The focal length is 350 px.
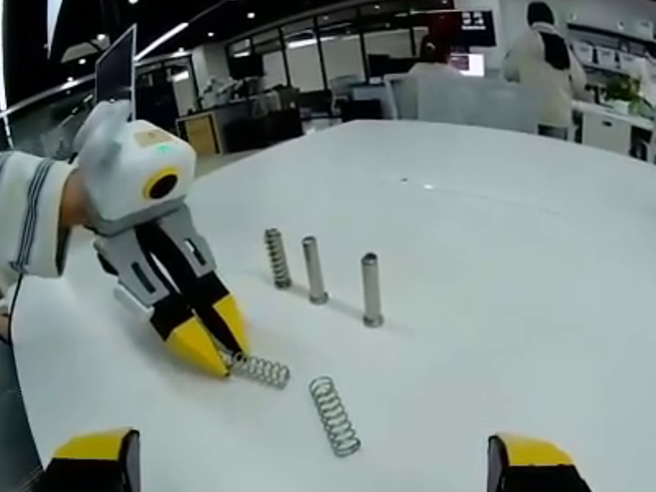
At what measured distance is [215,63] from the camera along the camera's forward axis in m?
5.278

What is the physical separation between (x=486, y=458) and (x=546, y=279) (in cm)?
19.9

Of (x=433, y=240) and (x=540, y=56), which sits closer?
(x=433, y=240)

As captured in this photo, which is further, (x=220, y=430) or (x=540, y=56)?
(x=540, y=56)

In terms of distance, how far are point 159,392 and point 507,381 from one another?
9.77 inches

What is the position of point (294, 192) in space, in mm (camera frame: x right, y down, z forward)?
(-55, -89, 569)

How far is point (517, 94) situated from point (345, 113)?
3.821 metres

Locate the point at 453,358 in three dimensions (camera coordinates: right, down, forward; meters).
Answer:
(0.089, 0.076, 0.222)

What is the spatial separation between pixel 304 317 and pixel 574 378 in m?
0.218

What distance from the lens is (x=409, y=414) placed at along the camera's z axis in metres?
0.188

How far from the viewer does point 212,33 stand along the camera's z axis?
5028mm

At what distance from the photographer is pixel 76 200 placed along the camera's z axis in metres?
0.211

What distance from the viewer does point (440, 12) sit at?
2827mm

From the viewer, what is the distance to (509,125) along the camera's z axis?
3.641 feet

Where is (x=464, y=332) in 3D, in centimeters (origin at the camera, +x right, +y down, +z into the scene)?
(10.4, 6.3, 24.3)

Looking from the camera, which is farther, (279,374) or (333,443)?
(279,374)

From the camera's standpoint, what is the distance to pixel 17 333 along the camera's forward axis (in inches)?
12.18

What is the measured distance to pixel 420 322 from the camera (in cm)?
25.9

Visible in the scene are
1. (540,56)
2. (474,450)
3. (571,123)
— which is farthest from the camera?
(571,123)

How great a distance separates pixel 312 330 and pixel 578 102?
292.1 cm

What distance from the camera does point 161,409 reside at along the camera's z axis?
0.206m

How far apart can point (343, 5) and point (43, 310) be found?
5.488m

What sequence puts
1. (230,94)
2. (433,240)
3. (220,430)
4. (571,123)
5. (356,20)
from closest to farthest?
(220,430) → (433,240) → (571,123) → (356,20) → (230,94)
